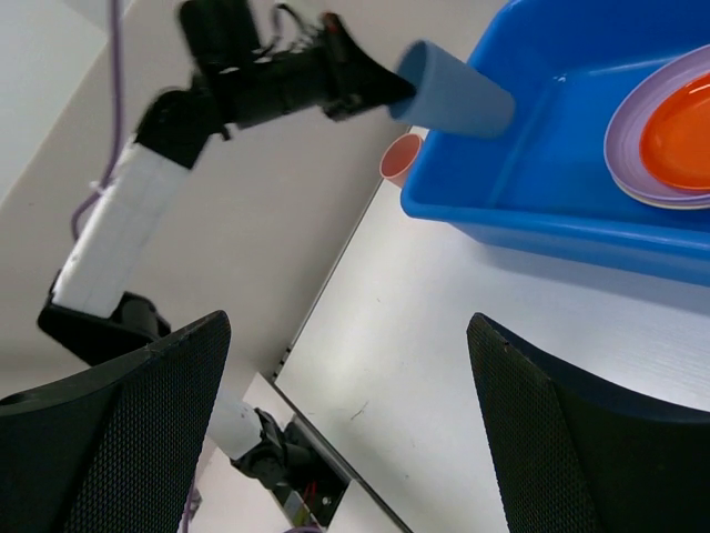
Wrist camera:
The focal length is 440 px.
**width of the blue cup near (x=457, y=100)?**
7.5 cm

**From where this photo was taken, how far away is the orange plate near (x=673, y=144)?**
47.9 cm

